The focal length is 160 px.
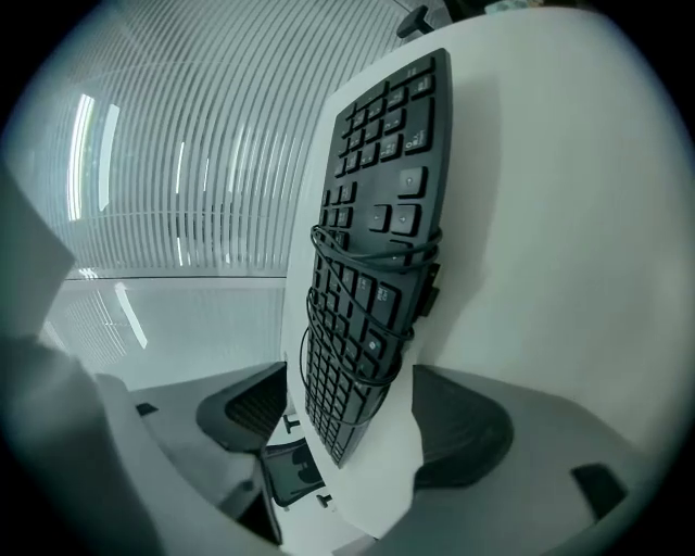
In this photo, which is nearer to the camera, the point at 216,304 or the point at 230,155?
the point at 230,155

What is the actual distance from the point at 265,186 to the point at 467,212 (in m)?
0.407

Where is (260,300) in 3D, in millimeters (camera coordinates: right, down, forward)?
(-264, 62, 452)

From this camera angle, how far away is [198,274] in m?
0.339

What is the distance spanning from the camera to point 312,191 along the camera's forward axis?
0.922 ft

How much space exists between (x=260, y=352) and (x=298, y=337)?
0.297 m

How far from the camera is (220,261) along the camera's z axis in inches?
14.13

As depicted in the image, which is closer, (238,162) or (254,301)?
(238,162)

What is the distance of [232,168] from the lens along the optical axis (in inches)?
10.79

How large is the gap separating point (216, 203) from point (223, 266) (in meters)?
0.160

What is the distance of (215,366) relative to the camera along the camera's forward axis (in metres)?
0.465

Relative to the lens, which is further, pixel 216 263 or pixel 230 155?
pixel 216 263

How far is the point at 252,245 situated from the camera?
15.10 inches

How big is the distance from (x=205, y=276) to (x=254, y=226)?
18.5 centimetres

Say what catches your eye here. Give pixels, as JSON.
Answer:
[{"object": "cable", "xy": [370, 262]}]

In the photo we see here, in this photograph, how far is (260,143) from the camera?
10.75 inches

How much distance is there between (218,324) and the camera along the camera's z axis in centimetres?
41.5

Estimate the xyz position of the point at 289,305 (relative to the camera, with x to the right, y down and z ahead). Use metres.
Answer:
(-0.161, 0.071, 0.427)
